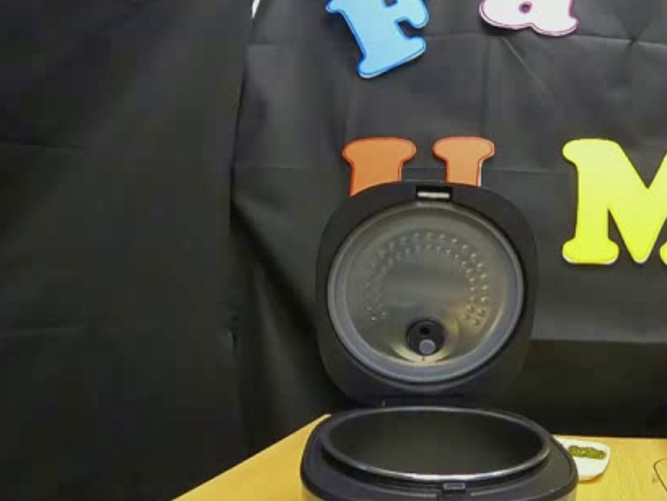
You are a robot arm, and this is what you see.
Q: Need the closer of the spot at [612, 381] and the spot at [299, 85] to the camera.
[A] the spot at [612, 381] [B] the spot at [299, 85]
A: [A] the spot at [612, 381]
Q: how far away is the spot at [592, 250] from the camera in this shot
[A] 94.9 cm [B] 43.9 cm
A: [A] 94.9 cm
Q: What's the depth of the spot at [623, 23] in this frame?
[A] 98.0 cm [B] 146.1 cm
A: [A] 98.0 cm
Q: Estimate depth: the spot at [405, 395].
[A] 18.4 cm [B] 48.7 cm [C] 29.9 cm
A: [B] 48.7 cm
Q: What's the camera depth reading for the spot at [222, 217]?
[A] 249.7 cm [B] 547.4 cm [C] 113.9 cm [D] 51.9 cm
A: [C] 113.9 cm
Q: What depth would a depth sensor at the camera report for the spot at [300, 312]?
[A] 168.8 cm [B] 110.5 cm [C] 257.8 cm [D] 393.8 cm
A: [B] 110.5 cm
